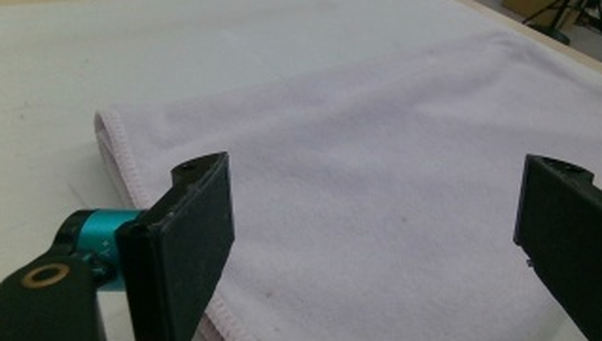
Q: Distance of the point at <142, 186> relative to the point at <233, 141>, in centimetres?
A: About 6.1 cm apart.
Q: If I'm looking through this camera, how far away is the point at <421, 88>, in centimetres?
A: The depth is 31.2 cm.
Q: Work out which of the point at <142, 186> and the point at <396, 14> is closer to the camera.
A: Going with the point at <142, 186>.
Q: Distance of the point at <233, 141> from the lens, in centimetres?
A: Depth: 23.0 cm.
Q: Work out whether the point at <101, 222> or the point at <585, 97> is the more distant one.
A: That's the point at <585, 97>.
Q: Where along the depth axis is the point at <231, 271>, counting from the camera, in centimetres?
A: Around 17.0 cm.
Q: Report the point-to-point distance between the point at <585, 97> and the point at <101, 222>. In centimetres, please.
A: Estimated: 40.1 cm.
